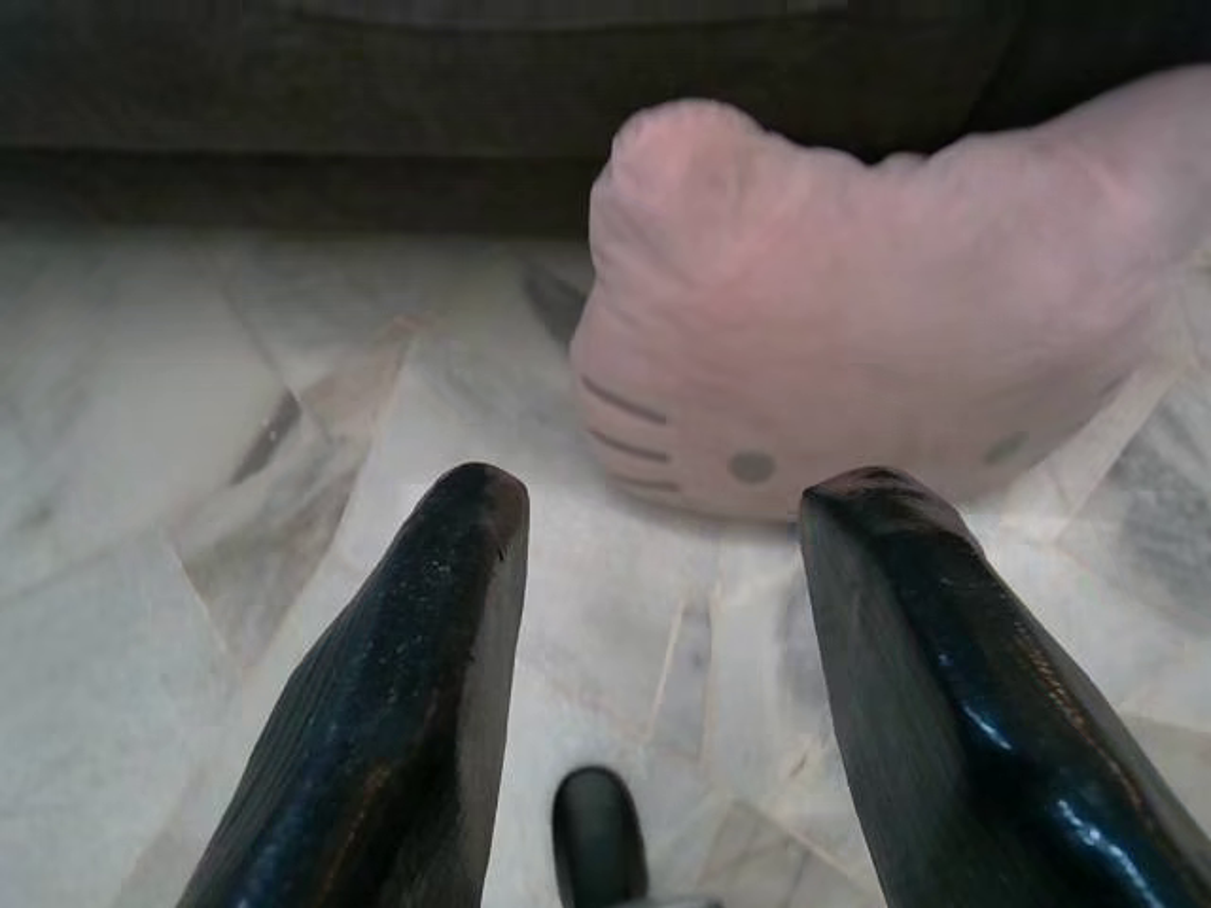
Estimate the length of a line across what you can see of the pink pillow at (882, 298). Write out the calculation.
True span ≈ 36.5 cm
Edge pixels: (583, 319), (1164, 280)
Span in the image = √((1164 - 583)² + (319 - 280)²) = 582 px
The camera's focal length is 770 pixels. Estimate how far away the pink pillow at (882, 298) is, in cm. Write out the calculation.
Distance = focal length · true span / span in the image = 770 · 36.5 / 582 = 48.3 cm
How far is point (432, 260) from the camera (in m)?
0.817
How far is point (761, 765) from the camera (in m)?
0.616
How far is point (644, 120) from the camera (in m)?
0.426
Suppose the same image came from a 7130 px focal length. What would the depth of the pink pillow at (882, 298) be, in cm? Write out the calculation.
Distance = focal length · true span / span in the image = 7130 · 36.5 / 582 = 447.2 cm
